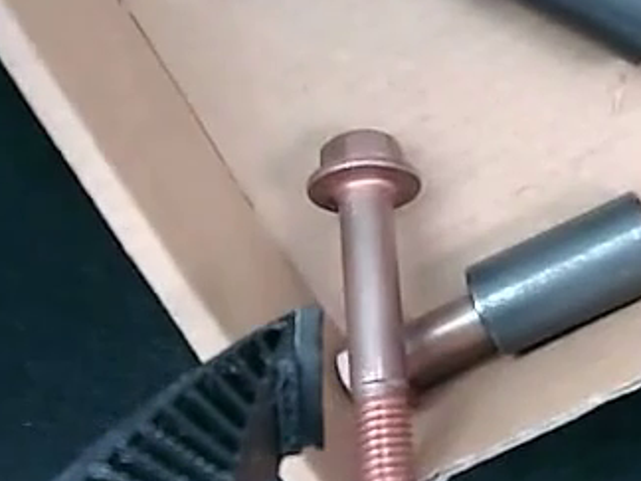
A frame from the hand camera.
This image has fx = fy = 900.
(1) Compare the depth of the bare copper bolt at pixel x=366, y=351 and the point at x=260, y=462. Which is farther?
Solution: The bare copper bolt at pixel x=366, y=351.
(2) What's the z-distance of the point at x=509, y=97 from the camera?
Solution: 178 millimetres.
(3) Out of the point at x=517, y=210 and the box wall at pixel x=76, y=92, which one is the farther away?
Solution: The point at x=517, y=210.
